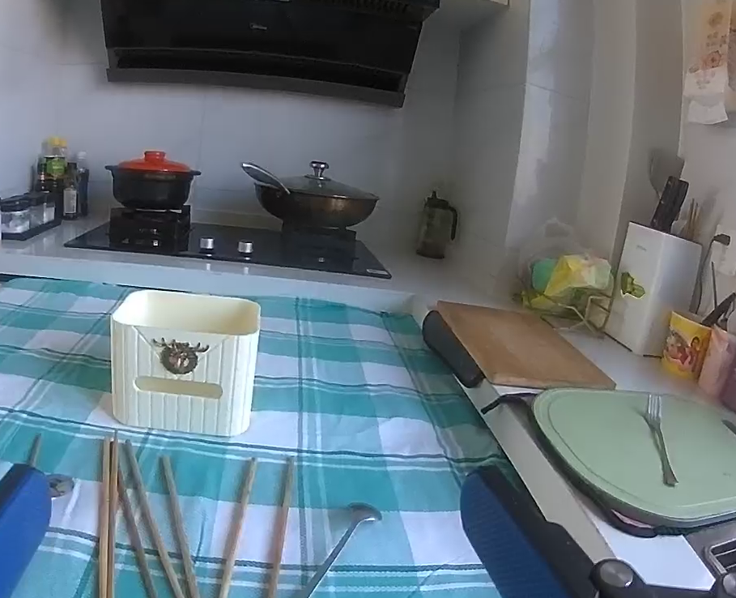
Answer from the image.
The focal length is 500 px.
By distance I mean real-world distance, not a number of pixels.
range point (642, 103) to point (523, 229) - 42.6 cm
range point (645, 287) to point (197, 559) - 93.3 cm
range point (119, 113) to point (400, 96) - 86.0 cm
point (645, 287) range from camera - 90.7 cm
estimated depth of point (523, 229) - 113.9 cm
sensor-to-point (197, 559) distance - 34.7 cm
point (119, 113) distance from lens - 132.8 cm
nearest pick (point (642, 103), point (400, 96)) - point (642, 103)
